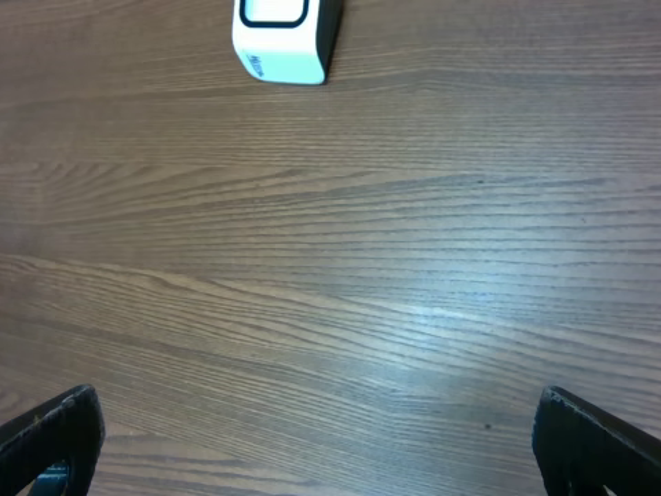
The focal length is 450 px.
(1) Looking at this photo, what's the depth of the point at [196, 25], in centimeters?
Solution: I'd estimate 52.3cm.
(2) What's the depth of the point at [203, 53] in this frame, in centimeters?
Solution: That's 51.2cm.
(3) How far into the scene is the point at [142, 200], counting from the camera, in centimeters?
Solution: That's 50.2cm.
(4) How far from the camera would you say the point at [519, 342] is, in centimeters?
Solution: The point at [519, 342] sits about 36.0cm away.
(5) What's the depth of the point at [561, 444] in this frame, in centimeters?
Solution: The point at [561, 444] sits about 8.7cm away.
